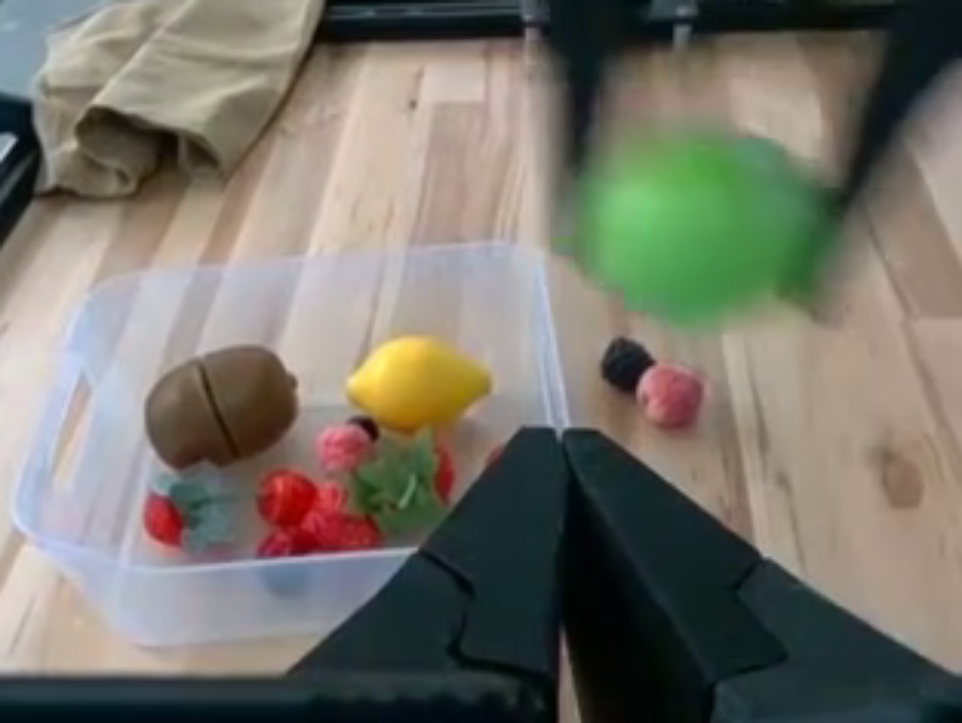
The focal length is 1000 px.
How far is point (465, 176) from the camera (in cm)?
63.3
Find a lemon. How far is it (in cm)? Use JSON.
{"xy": [413, 386], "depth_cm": 42.7}
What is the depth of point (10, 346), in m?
0.53
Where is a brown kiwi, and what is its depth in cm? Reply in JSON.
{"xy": [222, 398], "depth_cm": 42.8}
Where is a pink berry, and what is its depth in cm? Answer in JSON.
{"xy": [665, 395], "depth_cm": 45.6}
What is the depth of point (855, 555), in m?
0.39
